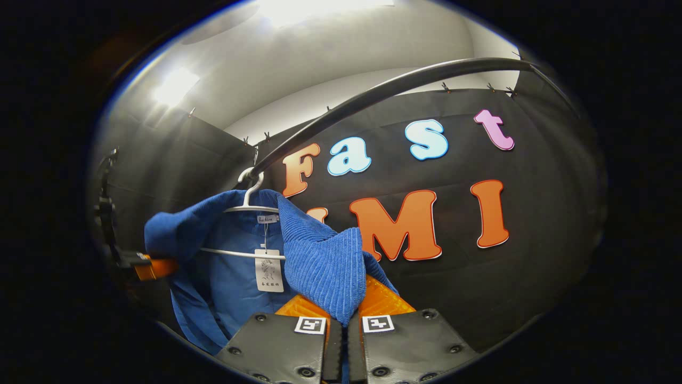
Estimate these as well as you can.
Point (238, 116) sits 85.5 in from the camera.
In terms of distance to the camera, between the rail near (373, 96) and point (356, 149) the larger belongs to point (356, 149).
The distance separating point (356, 149) and the rail near (373, 96) is roughly 29.4 in.
The distance from the camera to point (247, 112) comes out to 84.6 in.
The depth of point (390, 90) is 5.2 in.
Between point (418, 172) and point (329, 86), the nearer to the camera turns out to be point (418, 172).
In camera coordinates, point (409, 168) has a depth of 27.9 in.
